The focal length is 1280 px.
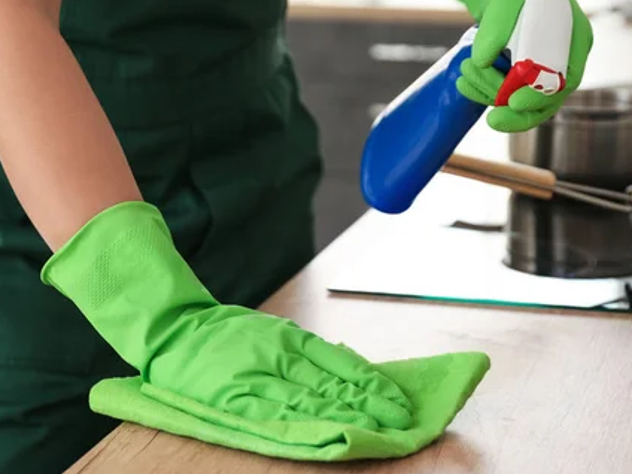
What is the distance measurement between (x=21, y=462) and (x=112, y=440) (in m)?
0.43

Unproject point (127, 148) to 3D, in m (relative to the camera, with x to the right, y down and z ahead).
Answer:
(-0.20, -0.09, 1.34)

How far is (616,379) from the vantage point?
969mm

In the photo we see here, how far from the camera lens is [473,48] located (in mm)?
1031

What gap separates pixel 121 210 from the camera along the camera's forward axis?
95 centimetres

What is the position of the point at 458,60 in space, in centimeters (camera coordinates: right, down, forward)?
(12, -15, 106)

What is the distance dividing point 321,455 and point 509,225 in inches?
24.6

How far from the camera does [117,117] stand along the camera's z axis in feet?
4.42

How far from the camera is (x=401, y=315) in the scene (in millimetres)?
1129

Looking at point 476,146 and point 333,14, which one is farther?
point 333,14

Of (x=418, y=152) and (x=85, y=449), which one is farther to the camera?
(x=85, y=449)

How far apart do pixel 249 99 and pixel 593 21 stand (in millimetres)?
1789

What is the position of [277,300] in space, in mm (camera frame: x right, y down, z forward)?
(-34, 57, 1164)

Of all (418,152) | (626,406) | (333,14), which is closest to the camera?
(626,406)

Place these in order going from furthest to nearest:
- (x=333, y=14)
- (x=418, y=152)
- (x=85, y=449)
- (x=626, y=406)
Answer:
(x=333, y=14) > (x=85, y=449) > (x=418, y=152) > (x=626, y=406)

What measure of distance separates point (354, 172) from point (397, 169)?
2178mm

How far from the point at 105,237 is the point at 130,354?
0.09 meters

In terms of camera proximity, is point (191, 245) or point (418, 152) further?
point (191, 245)

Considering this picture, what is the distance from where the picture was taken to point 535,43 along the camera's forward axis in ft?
3.24

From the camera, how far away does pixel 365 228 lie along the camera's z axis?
141 cm

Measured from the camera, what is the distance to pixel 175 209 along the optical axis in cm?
137

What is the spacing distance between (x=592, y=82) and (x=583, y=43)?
119 cm

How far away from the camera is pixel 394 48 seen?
3187mm
